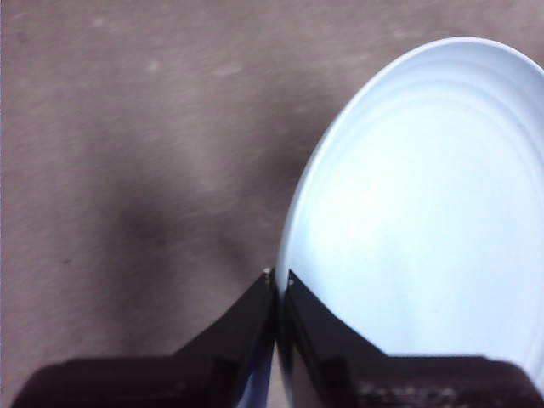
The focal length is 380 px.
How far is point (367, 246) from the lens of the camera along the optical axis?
158 mm

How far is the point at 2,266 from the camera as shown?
30.5 centimetres

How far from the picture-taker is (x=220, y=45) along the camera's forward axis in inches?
17.59

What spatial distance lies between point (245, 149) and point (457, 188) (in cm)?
24.8

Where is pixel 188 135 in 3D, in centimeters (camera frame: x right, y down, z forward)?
(-9.1, -7.0, 38.7)

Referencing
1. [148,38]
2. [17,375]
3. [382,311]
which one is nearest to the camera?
[382,311]

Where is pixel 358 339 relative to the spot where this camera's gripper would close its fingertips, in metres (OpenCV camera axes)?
(0.017, 0.000, -0.038)

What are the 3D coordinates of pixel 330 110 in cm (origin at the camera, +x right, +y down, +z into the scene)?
(5.8, -10.6, 43.7)

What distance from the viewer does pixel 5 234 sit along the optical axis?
315 mm

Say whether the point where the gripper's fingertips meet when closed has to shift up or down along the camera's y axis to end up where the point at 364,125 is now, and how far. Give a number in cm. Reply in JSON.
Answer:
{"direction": "up", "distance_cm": 6.1}

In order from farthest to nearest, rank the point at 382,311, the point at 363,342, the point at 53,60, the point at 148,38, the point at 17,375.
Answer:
the point at 148,38, the point at 53,60, the point at 17,375, the point at 382,311, the point at 363,342

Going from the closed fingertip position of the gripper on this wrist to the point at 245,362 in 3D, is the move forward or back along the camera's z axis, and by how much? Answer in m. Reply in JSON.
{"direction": "back", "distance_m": 0.044}

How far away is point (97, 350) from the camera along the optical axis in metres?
0.293

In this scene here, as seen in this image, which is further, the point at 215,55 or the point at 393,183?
the point at 215,55

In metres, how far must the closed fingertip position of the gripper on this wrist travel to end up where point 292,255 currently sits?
0.019

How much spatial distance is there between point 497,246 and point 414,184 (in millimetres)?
59

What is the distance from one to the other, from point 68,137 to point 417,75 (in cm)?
32.5

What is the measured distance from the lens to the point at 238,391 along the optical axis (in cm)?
7.4

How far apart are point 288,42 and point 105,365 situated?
0.470 m

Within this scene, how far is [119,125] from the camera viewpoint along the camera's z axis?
37.7 centimetres

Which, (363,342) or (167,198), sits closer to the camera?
(363,342)

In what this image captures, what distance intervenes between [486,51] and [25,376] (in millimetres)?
347

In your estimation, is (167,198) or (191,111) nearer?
(167,198)

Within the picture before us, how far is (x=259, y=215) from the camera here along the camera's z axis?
36.3cm

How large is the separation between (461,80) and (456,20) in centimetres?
47.5

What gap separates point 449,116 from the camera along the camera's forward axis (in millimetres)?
172

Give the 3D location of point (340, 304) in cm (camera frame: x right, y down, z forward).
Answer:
(2.4, 3.9, 15.2)
